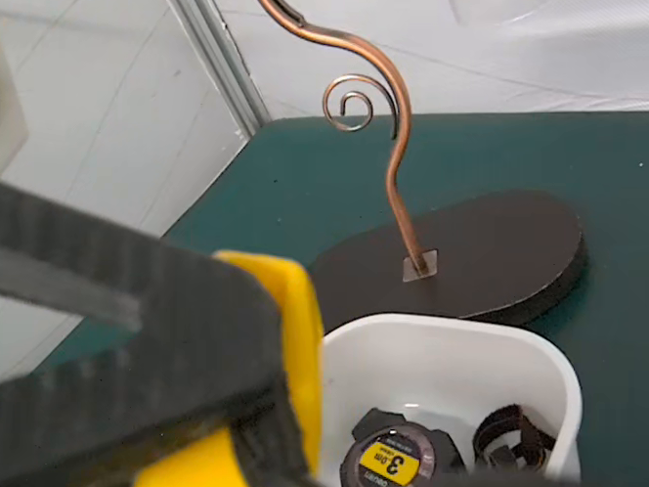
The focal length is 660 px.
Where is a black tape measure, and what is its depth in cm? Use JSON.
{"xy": [398, 456], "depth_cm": 36.9}
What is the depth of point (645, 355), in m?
0.379
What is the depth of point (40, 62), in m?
0.670
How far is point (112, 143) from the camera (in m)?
0.736
